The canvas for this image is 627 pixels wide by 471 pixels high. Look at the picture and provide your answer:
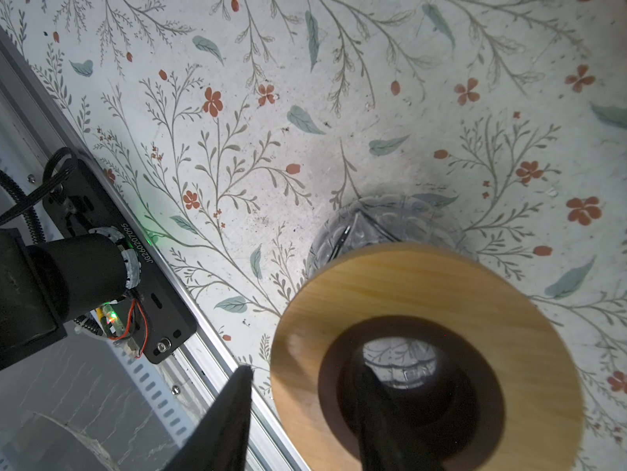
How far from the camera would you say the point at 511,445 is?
87mm

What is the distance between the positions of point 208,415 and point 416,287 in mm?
69

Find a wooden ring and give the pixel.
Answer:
[426,310]

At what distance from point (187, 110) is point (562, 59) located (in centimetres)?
24.9

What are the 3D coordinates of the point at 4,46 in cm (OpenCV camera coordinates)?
(-30.9, -17.7, 24.9)

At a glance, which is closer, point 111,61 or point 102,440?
point 111,61

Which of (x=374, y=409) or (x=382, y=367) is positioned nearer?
(x=374, y=409)

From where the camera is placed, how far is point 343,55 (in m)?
0.175

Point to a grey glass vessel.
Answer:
[381, 220]

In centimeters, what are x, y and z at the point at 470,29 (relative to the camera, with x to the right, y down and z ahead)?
(9.2, -11.3, 15.6)

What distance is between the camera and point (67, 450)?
0.341 meters

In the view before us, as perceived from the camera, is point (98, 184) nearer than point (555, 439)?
No

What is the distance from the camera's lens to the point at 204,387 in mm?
264

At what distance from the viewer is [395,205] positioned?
7.26 inches

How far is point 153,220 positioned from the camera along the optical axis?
24.1 centimetres

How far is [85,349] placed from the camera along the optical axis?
0.298 metres

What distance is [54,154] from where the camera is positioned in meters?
0.247

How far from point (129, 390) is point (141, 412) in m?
0.027

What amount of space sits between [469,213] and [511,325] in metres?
0.110
